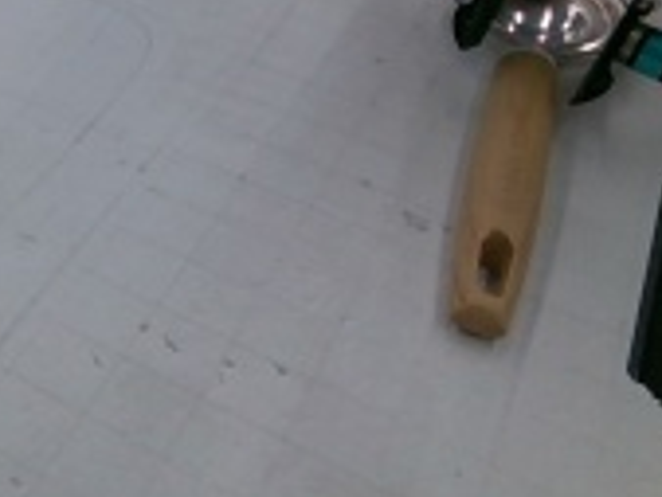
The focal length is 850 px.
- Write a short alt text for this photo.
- A utensil with a shiny metal part lies on a scuffed, pale surface marked with faint lines.
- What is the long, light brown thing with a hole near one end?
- It is a handle that looks like wood, attached to a shiny metal object.
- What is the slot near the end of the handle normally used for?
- It is normally used for hanging the utensil on a hook.
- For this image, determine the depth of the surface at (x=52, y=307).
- 23 centimetres
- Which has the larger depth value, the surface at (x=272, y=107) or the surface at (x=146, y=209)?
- The surface at (x=272, y=107)
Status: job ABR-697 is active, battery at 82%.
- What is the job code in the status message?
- ABR-697
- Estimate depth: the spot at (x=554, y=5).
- 36 centimetres
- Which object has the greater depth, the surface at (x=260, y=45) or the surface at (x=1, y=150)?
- The surface at (x=260, y=45)
